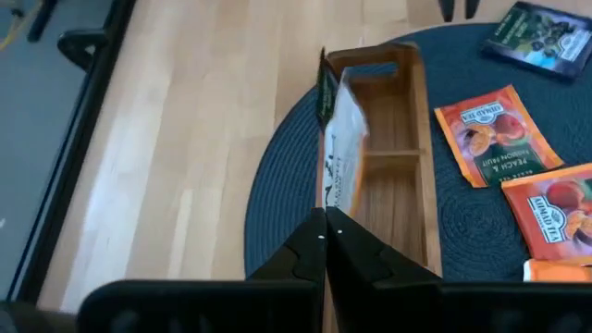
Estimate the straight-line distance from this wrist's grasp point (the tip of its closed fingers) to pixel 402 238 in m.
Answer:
0.14

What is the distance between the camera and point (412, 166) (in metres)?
0.22

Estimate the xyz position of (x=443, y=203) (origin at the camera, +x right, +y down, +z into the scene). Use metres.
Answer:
(0.112, 0.026, 0.231)

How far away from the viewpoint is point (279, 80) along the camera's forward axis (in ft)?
1.04

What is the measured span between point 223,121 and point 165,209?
10.7 centimetres

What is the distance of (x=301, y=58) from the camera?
1.053 feet

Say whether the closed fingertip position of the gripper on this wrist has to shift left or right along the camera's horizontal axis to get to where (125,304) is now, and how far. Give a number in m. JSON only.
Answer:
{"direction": "left", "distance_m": 0.030}

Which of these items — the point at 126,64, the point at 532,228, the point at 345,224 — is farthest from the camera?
the point at 126,64

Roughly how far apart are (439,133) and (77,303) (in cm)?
36.7

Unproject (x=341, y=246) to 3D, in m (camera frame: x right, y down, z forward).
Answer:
(0.011, 0.020, 0.077)

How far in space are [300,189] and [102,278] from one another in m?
0.21

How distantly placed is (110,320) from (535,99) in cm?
30.6

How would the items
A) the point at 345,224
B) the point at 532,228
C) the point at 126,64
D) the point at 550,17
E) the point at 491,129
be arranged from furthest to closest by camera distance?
the point at 126,64, the point at 550,17, the point at 491,129, the point at 532,228, the point at 345,224

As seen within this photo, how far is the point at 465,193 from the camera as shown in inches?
9.01

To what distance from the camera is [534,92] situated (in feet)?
0.80

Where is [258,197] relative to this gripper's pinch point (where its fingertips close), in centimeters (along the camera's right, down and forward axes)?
(-4.7, 0.7, 16.4)

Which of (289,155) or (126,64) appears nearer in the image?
(289,155)

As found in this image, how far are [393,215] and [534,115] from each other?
5.47 inches

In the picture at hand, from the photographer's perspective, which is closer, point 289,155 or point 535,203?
point 535,203

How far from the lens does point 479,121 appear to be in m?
0.24

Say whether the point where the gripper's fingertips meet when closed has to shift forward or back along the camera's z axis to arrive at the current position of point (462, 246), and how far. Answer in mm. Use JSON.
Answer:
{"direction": "forward", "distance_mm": 107}

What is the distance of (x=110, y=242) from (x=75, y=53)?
0.938 feet

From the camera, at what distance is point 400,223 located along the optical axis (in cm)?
22.7

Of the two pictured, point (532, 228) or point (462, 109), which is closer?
point (532, 228)

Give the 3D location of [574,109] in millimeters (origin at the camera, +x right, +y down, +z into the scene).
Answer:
(214, -46, 229)

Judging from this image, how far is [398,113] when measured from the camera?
26.2 centimetres

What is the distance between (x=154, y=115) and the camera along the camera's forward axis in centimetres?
34.6
